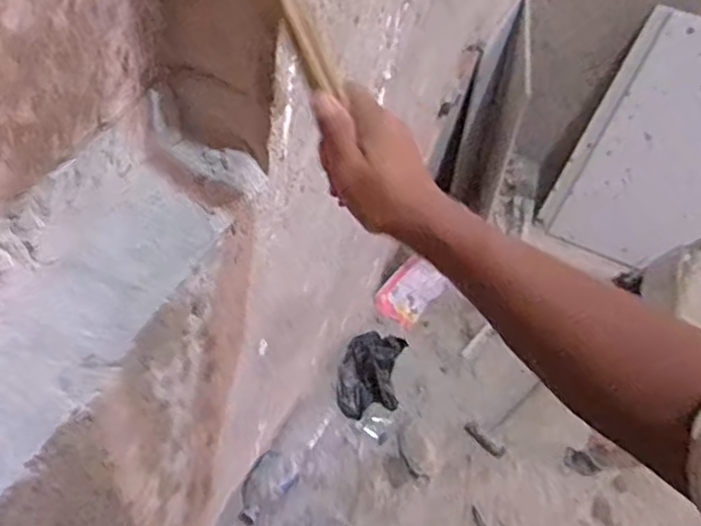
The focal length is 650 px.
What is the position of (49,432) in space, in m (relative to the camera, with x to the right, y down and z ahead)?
(-0.230, 0.130, 0.457)

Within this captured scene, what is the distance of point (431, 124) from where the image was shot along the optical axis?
4.538 ft

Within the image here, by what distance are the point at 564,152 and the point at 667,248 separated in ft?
1.16

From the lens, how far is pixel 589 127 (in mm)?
1865

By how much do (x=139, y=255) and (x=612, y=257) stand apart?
163.3cm

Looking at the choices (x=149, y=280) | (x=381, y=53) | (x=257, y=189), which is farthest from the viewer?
(x=381, y=53)

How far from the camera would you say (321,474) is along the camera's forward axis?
139.3cm

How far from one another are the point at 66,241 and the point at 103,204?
5.2 cm

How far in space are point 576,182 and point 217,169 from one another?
1.50 metres

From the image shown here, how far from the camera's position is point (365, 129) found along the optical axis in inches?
19.05

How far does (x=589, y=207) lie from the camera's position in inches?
76.24

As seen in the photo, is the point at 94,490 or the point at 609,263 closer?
the point at 94,490

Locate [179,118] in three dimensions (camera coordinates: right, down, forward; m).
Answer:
(-0.167, -0.141, 0.616)

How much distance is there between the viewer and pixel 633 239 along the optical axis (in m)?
1.94

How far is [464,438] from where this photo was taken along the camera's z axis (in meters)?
1.53

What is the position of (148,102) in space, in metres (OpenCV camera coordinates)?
(-0.187, -0.148, 0.577)

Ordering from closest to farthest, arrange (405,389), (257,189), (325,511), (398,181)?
(398,181), (257,189), (325,511), (405,389)

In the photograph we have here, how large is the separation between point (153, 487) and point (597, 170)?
60.04 inches

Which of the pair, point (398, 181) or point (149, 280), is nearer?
point (398, 181)

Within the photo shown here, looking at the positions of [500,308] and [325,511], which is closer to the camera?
[500,308]

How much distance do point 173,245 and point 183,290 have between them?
0.04 meters

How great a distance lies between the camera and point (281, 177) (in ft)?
2.26

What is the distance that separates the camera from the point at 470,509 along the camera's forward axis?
56.88 inches
